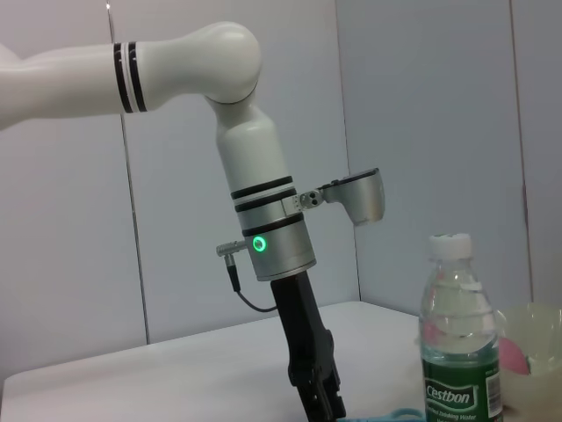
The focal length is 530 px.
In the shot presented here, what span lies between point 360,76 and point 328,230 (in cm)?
28.1

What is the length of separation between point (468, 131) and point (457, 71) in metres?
0.083

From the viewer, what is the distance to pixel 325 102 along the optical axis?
968 mm

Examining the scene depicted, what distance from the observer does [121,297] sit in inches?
32.93

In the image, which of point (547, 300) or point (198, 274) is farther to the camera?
point (198, 274)

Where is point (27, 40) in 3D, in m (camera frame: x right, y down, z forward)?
(-0.372, -0.247, 0.771)

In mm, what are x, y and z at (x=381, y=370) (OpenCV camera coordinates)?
(113, 189, 639)

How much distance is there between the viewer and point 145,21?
2.731 feet

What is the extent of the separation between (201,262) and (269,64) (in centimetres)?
35.8

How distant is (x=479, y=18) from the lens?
26.83 inches

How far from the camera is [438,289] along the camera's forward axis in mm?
424

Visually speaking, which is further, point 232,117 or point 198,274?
point 198,274

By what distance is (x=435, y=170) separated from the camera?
78.7 cm

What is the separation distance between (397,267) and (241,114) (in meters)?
0.527

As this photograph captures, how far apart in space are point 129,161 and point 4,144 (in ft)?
0.561

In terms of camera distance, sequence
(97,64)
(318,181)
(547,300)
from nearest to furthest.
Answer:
(97,64), (547,300), (318,181)

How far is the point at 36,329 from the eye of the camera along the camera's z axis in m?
0.788

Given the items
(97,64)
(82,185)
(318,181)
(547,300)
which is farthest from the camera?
(318,181)

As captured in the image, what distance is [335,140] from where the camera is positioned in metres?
0.980

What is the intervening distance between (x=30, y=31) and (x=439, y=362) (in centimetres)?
71.1

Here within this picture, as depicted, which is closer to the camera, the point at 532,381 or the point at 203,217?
the point at 532,381

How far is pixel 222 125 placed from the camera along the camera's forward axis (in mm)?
466

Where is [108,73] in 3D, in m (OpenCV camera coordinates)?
(-0.142, -0.110, 0.425)
